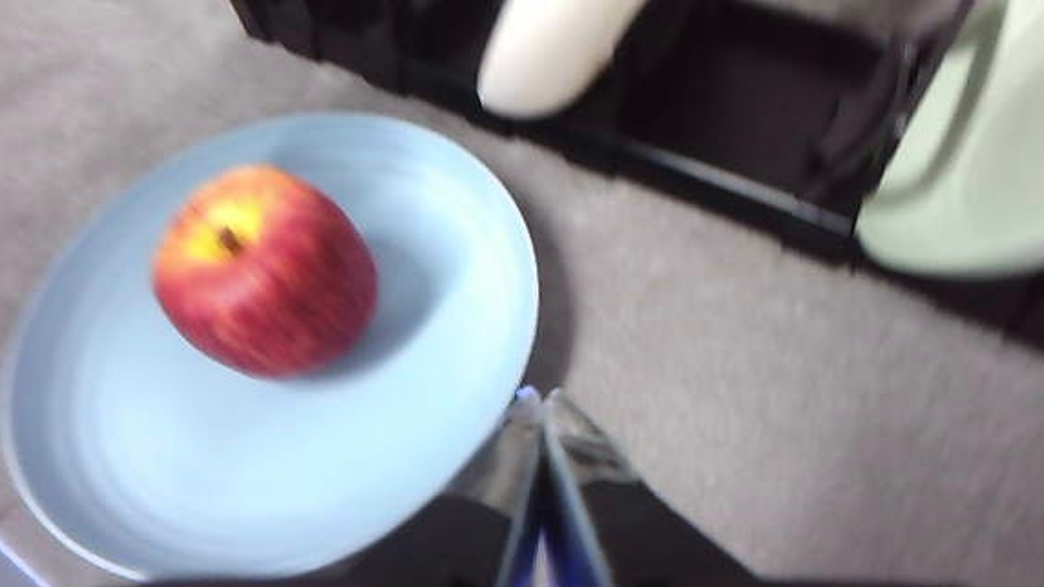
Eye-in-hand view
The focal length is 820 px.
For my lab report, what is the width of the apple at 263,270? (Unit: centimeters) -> It measures about 8 centimeters.
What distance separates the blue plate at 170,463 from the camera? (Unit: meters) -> Depth: 0.30 meters.
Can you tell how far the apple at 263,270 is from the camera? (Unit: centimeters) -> Its depth is about 27 centimeters.
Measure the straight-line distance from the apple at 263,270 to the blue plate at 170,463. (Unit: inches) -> About 4 inches, straight-line.
